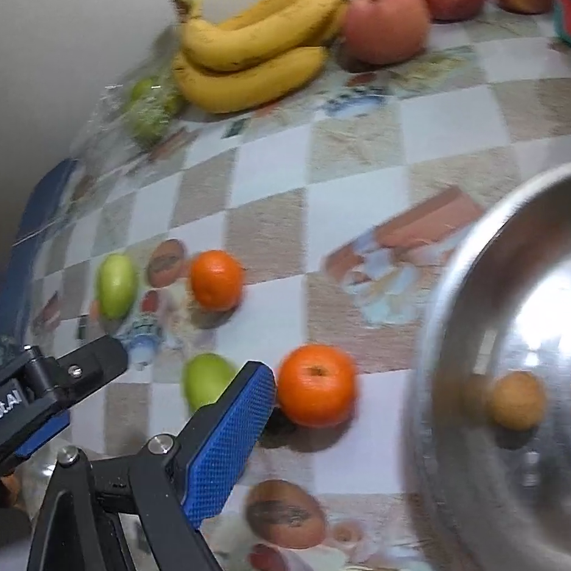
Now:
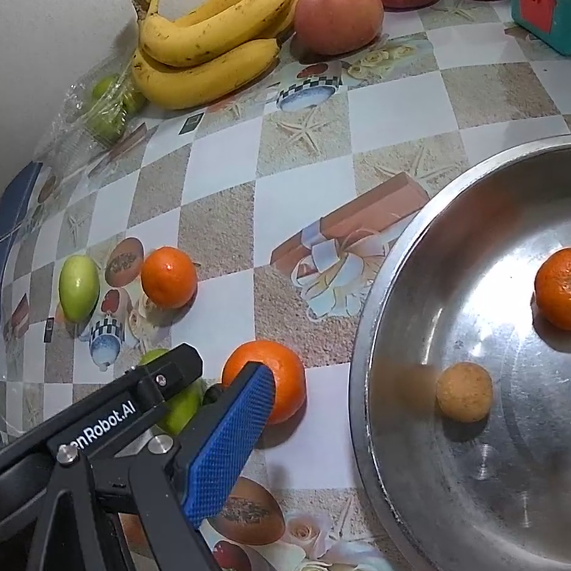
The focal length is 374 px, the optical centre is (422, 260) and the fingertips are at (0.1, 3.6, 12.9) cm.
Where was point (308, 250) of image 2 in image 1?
[361, 258]
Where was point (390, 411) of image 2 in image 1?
[446, 418]
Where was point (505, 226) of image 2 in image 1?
[557, 240]
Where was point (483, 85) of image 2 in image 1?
[532, 99]
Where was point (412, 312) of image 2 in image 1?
[468, 321]
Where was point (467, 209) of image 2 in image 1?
[523, 223]
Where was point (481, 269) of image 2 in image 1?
[534, 281]
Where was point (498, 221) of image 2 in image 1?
[550, 235]
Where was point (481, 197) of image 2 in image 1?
[536, 211]
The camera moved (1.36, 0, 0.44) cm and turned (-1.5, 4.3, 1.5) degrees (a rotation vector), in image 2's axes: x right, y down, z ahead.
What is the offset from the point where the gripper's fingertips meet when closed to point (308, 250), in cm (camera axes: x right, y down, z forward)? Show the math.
In image 1: (361, 258)
Lens distortion: too large to triangulate
Depth ~ 20.0 cm
Right of the camera ~ -6.3 cm
Down from the camera ~ -0.6 cm
From the fingertips = (right, down, depth) - fingertips = (-6.3, -0.6, 20.0) - (0.1, 3.6, 12.9) = (-6.4, -4.2, 7.1) cm
Between the fingers? no
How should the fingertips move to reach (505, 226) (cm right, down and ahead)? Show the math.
In image 1: (557, 240)
Lens distortion: too large to triangulate
Depth ~ 18.1 cm
Right of the camera = (x - centre x) * depth / focal length = (505 - 422) * 18.1 / 374 = 4.0 cm
Down from the camera = (y - centre y) * depth / focal length = (226 - 260) * 18.1 / 374 = -1.6 cm
From the fingertips = (right, down, depth) - fingertips = (4.0, -1.6, 18.1) - (0.1, 3.6, 12.9) = (3.9, -5.2, 5.2) cm
Between the fingers? no
